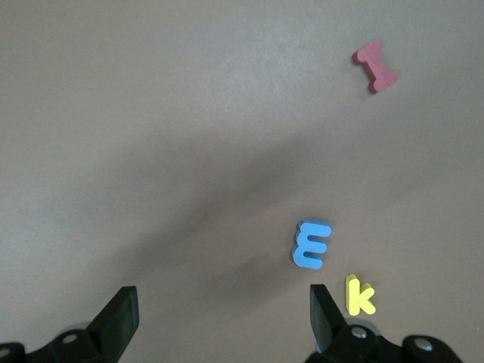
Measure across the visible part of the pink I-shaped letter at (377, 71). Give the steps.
Real size ~ 3.1 cm
Opposite edges: (364, 47), (386, 87)
Size in pixels = sqrt((386 - 364)**2 + (87 - 47)**2) = 46 px
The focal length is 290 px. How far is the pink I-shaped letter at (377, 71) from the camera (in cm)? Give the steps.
Depth = focal length * real size / size in pixels = 290 * 3.1 / 46 = 19.5 cm
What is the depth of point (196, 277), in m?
0.234
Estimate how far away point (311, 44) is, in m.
0.201
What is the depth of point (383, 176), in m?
0.221
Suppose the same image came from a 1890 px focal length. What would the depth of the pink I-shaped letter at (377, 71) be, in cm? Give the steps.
Depth = focal length * real size / size in pixels = 1890 * 3.1 / 46 = 127.4 cm
